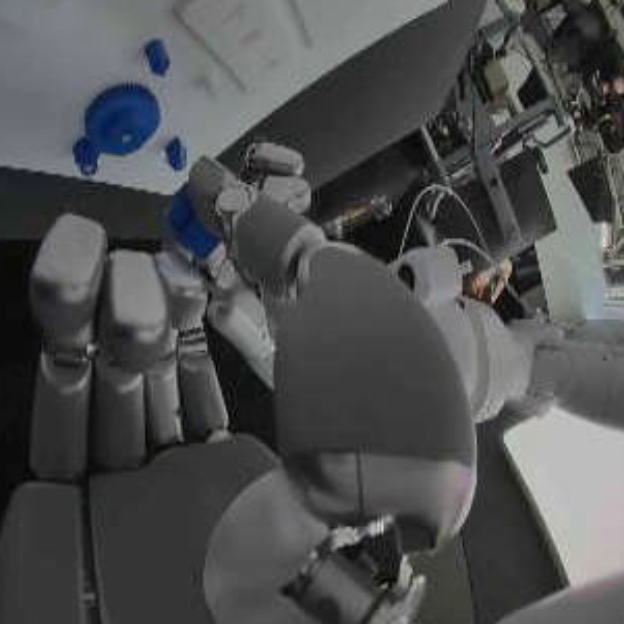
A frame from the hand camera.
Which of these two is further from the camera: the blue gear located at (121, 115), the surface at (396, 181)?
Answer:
the surface at (396, 181)
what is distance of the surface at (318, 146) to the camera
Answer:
44.9cm
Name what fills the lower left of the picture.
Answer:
It is a grey robot hand with jointed fingers.
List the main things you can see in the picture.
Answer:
There are grey robot hands, several blue plastic parts, a pale tabletop, and a cluttered area with metal framing and wires.
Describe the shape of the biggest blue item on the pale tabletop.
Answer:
It is round, with small teeth around its edge.
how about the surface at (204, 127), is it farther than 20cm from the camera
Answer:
yes
